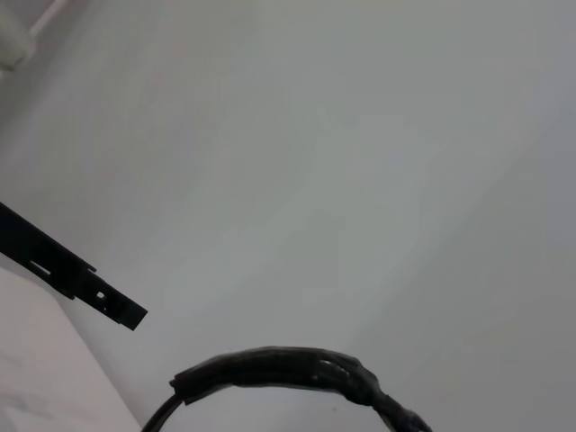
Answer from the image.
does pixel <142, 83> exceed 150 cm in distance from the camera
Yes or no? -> no
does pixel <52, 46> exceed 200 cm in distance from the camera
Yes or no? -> no
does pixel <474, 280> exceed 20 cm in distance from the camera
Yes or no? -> yes
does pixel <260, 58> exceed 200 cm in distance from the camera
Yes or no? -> no
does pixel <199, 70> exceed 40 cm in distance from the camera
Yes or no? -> yes
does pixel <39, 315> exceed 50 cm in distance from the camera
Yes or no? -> yes
